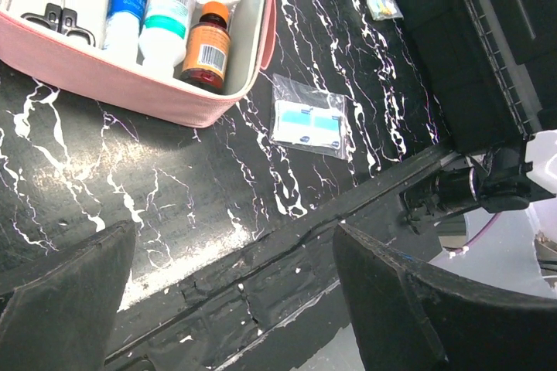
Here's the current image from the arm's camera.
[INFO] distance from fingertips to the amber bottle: 24 centimetres
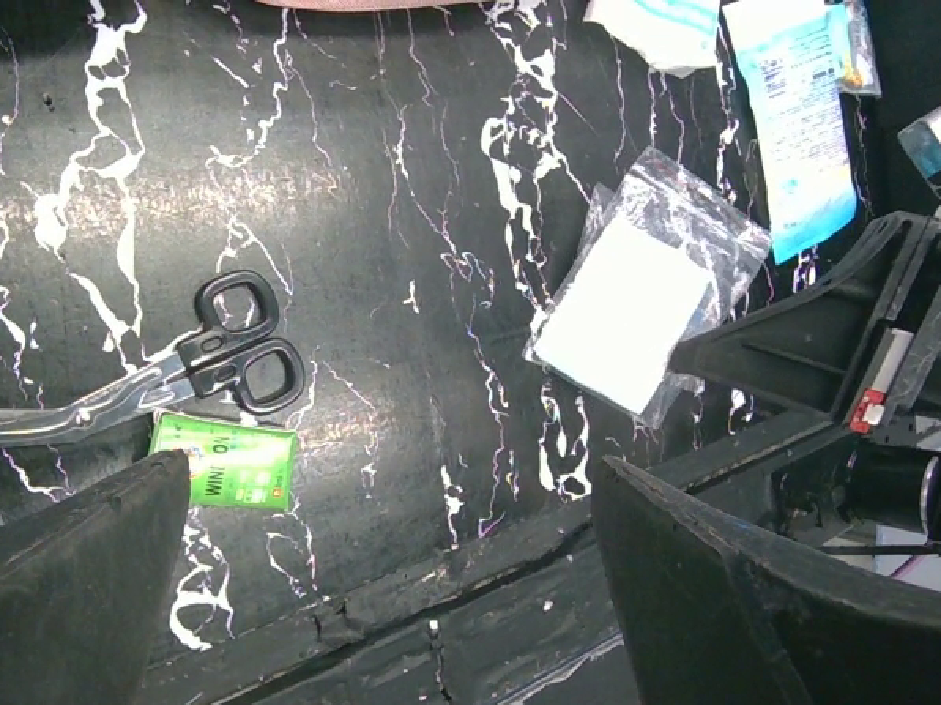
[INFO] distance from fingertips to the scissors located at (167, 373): 16 centimetres
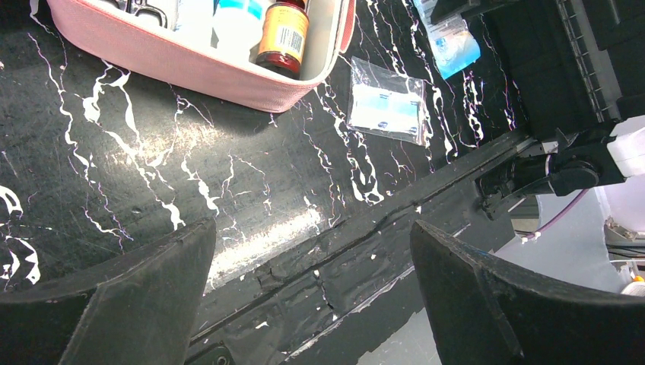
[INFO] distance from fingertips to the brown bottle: 22 centimetres
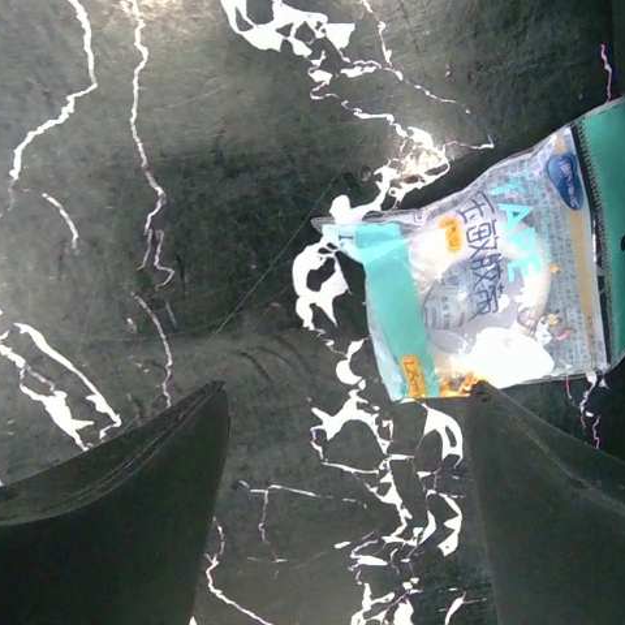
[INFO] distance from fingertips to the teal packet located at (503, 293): 6 centimetres
